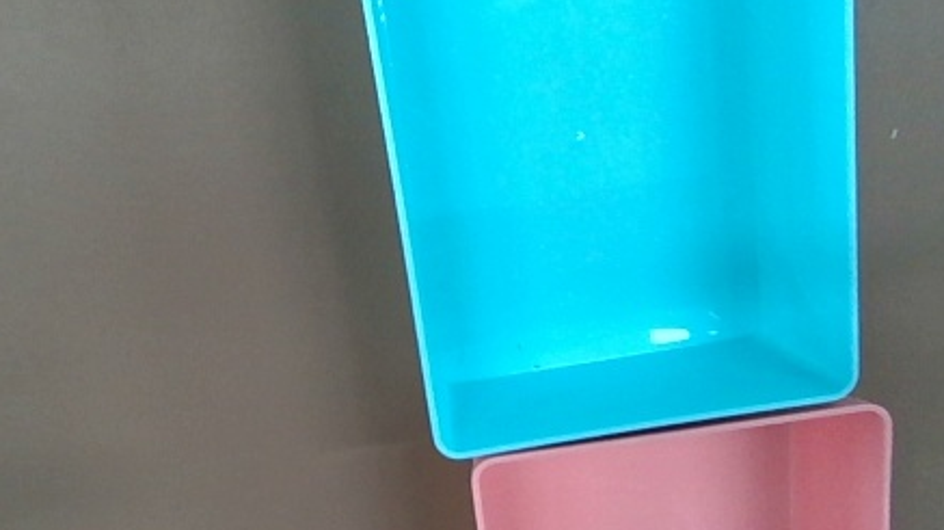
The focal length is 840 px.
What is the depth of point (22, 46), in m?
0.525
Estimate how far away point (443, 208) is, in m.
0.545
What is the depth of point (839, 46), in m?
0.424
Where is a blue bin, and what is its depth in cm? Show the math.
Position in the image: (610, 1)
Edge pixels: (390, 155), (851, 84)
Apparent size = sqrt((851 - 390)^2 + (155 - 84)^2) = 466 px
True size ≈ 25.7 cm
Distance from the camera = focal length * true size / apparent size = 840 * 25.7 / 466 = 46.3 cm
